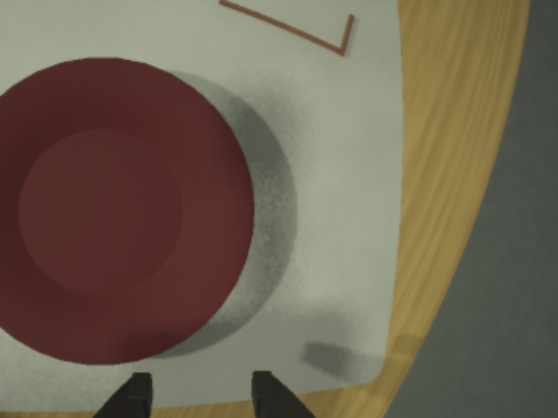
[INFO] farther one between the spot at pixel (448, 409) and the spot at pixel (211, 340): the spot at pixel (448, 409)
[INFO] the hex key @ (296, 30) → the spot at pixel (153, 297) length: 164 millimetres
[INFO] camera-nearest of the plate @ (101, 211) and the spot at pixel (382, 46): the plate @ (101, 211)
